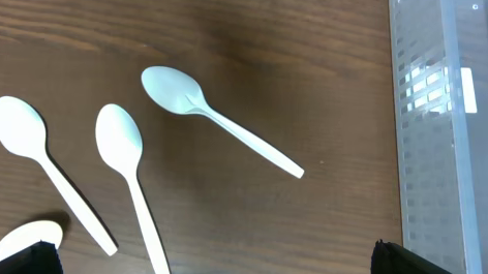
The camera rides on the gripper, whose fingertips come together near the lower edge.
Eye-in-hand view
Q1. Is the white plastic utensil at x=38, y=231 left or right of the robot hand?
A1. left

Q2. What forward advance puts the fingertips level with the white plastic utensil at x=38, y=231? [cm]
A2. 13.8

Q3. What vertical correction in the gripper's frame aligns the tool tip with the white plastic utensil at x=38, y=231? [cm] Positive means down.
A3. 10.9

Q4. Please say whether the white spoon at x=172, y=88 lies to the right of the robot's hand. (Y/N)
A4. N

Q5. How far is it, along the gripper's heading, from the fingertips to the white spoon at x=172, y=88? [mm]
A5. 220

